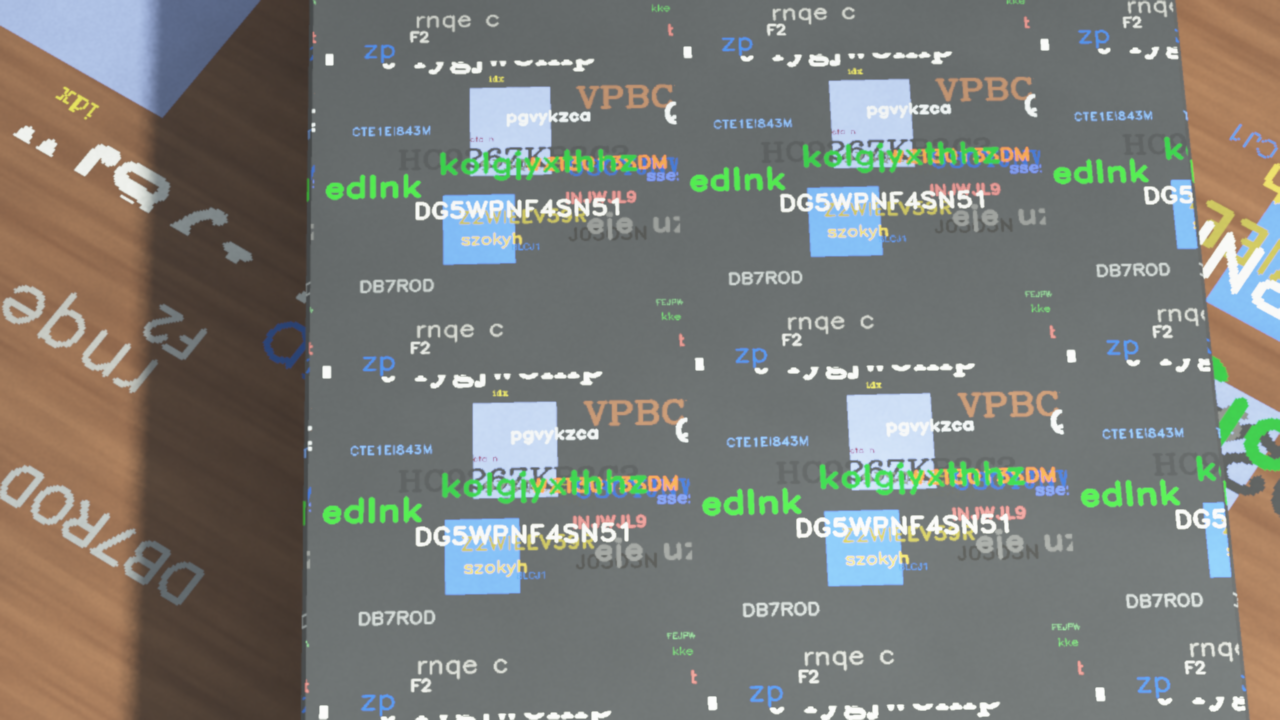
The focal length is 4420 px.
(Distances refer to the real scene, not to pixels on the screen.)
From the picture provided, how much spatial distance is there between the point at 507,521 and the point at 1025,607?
9.1cm

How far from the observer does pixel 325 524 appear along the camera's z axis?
2.517ft

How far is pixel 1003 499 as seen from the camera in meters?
0.770

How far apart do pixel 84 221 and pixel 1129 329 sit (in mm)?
215

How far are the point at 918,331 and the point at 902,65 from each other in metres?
0.056

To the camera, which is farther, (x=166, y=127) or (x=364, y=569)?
(x=166, y=127)

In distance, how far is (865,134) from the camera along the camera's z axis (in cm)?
80.7

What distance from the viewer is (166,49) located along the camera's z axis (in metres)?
0.890

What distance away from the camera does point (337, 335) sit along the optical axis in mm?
786

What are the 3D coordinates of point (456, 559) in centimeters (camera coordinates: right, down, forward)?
(-3.2, 3.4, 76.4)

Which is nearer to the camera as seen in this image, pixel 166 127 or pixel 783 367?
pixel 783 367

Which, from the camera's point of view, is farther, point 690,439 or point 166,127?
point 166,127

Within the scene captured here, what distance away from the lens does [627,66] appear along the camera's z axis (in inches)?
32.04

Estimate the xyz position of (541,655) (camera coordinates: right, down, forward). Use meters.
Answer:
(-0.017, 0.050, 0.755)

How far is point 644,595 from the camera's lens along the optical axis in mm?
761

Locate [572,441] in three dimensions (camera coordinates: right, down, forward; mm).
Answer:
(-12, 14, 775)

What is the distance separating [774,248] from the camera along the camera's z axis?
2.608 feet

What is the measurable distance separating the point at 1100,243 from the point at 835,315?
0.050 metres

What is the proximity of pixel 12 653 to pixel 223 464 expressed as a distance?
0.055m

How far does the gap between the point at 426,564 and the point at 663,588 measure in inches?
1.62

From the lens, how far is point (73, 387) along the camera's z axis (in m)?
0.852
